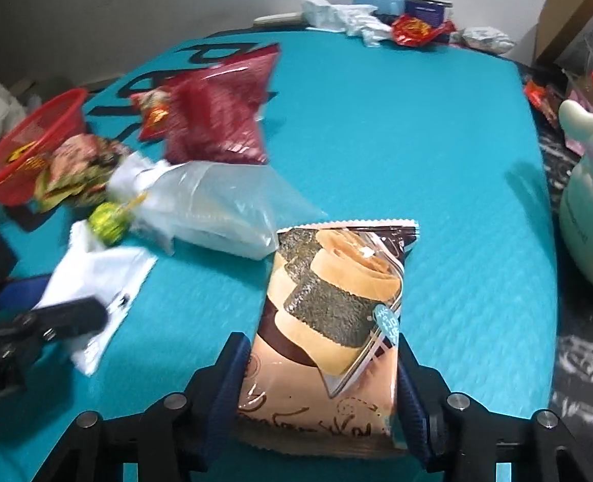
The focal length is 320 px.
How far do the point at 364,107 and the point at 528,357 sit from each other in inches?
8.68

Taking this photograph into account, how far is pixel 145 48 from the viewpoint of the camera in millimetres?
684

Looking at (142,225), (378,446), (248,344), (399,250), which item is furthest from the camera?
(142,225)

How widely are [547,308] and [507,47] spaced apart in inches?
16.19

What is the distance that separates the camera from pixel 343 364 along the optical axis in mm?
97

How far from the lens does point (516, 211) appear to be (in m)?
0.15

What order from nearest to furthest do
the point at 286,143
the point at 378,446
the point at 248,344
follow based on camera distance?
the point at 378,446 < the point at 248,344 < the point at 286,143

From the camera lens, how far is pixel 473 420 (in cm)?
6.0

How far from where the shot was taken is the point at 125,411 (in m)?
0.12

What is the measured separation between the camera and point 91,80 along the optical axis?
0.87 meters

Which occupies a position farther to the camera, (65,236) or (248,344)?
(65,236)

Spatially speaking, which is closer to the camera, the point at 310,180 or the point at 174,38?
the point at 310,180

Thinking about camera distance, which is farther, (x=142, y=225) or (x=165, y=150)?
(x=165, y=150)

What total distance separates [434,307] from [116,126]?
14.48 inches

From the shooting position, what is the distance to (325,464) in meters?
0.10

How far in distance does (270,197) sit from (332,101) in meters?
0.16

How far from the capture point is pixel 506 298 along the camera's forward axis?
122 mm

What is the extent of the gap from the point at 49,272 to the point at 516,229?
31.3 cm

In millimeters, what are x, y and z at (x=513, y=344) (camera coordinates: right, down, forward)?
(95, 45, 109)

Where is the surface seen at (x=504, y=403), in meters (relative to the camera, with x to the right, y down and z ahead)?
(0.084, 0.066, 0.095)

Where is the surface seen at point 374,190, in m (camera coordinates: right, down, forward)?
(0.046, -0.030, 0.181)

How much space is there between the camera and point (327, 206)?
179 millimetres

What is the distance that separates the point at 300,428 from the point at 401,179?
0.497ft
